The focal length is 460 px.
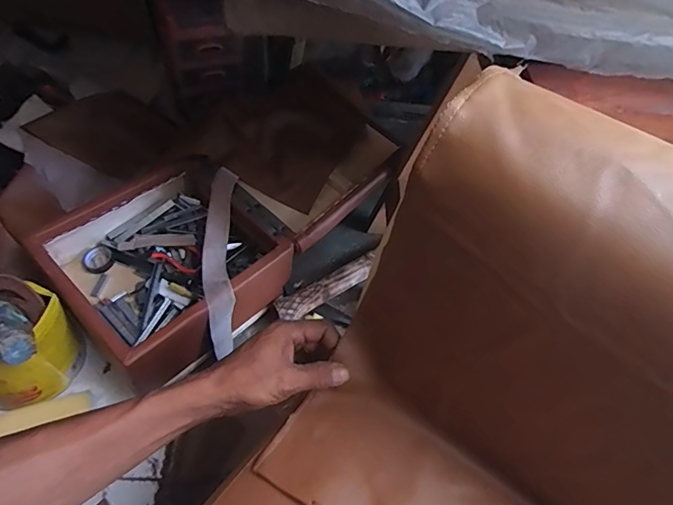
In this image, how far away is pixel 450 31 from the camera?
1.312 ft

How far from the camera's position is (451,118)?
0.985 feet

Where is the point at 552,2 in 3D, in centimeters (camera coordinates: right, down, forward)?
(18.9, -21.8, 40.4)

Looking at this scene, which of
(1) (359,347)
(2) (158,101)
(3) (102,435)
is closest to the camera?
(3) (102,435)

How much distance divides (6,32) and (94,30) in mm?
287

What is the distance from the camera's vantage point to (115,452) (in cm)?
37.3

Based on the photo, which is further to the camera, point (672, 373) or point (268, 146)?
point (268, 146)

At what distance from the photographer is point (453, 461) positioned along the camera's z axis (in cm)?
40.6

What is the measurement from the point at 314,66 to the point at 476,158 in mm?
888

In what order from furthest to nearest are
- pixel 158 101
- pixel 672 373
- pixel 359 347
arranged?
pixel 158 101 > pixel 359 347 > pixel 672 373

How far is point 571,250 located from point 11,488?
0.414 meters

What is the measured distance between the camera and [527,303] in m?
0.299

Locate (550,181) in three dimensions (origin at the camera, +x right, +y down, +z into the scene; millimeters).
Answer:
(127, -42, 275)

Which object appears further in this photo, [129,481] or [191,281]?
[191,281]

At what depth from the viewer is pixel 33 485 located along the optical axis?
1.123 feet

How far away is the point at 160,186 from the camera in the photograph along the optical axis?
78.8 centimetres

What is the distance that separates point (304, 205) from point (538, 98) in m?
0.518

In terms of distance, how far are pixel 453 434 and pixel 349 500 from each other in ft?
0.343

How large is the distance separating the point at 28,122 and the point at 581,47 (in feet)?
2.777

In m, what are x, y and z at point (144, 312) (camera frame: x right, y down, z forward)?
(-0.287, 0.090, 0.698)

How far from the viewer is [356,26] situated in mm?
424

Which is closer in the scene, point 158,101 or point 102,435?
point 102,435

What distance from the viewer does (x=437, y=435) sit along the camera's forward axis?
16.23 inches
